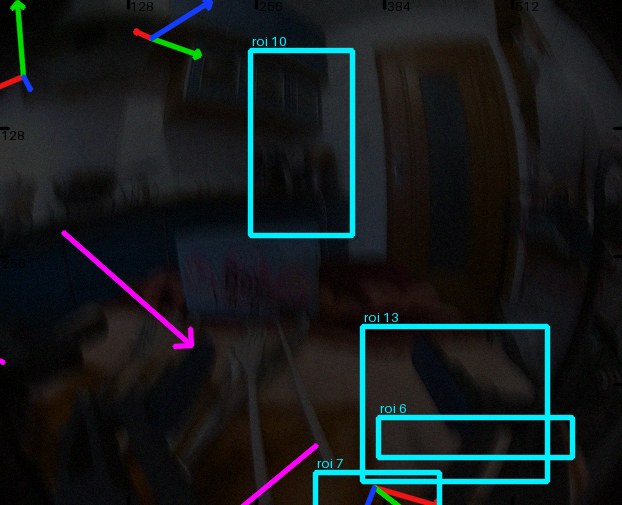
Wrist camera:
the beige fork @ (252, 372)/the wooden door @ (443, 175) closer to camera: beige fork
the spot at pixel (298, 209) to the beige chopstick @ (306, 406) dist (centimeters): 117.6
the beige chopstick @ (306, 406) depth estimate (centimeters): 14.3
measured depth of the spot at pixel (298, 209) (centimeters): 124.1
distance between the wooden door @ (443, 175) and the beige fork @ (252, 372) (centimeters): 143.3
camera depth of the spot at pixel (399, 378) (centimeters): 17.3
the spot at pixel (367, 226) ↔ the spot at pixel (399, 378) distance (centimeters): 151.6
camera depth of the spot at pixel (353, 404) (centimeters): 15.0
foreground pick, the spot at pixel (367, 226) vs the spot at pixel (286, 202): spot at pixel (286, 202)
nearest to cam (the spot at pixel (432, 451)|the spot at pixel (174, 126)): spot at pixel (432, 451)
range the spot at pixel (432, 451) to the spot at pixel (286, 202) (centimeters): 117.4
